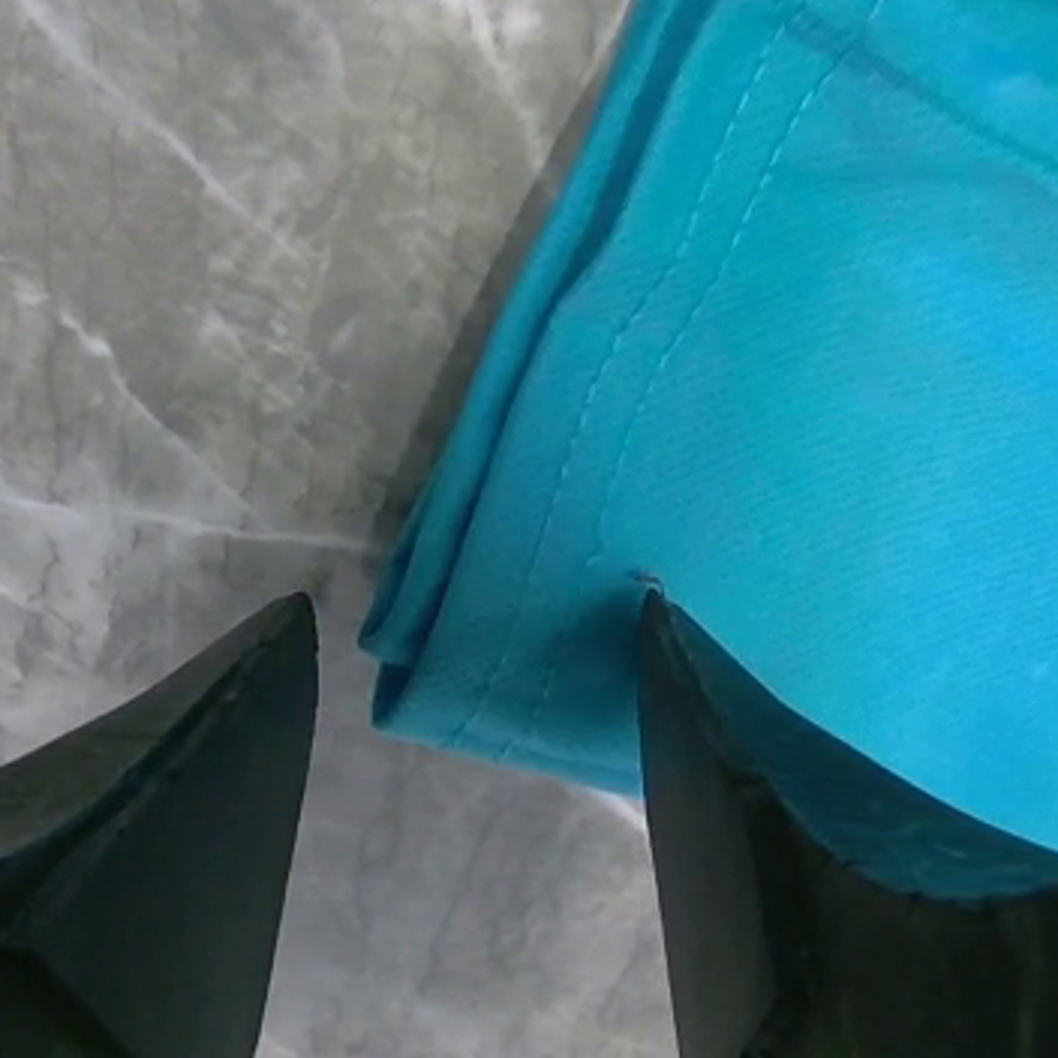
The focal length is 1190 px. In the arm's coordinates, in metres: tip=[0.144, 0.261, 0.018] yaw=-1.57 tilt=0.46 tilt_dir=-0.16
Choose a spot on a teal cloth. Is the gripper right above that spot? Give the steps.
Teal cloth: pixel (975, 323)
Where the gripper would land: (471, 627)
Error right in the image ≈ 0.060 m
Error up in the image ≈ 0.038 m
Image right, in the arm's axes = (cos(yaw), sin(yaw)) = (cos(-1.57), sin(-1.57)) = (0.001, -1.000)
Image up, in the arm's axes = (-sin(yaw), cos(yaw)) = (1.000, 0.001)
Move = error right * image right + error up * image up = 0.060 * (0.001, -1.000) + 0.038 * (1.000, 0.001) = (0.038, -0.060) m
Goal = tip + move = (0.144, 0.261) + (0.038, -0.060) = (0.182, 0.201) m
Length of the move = sqrt(0.038^2 + (-0.060)^2) = 0.071 m
Lined up (within 0.02 m)? 0.071 >= 0.02, so no
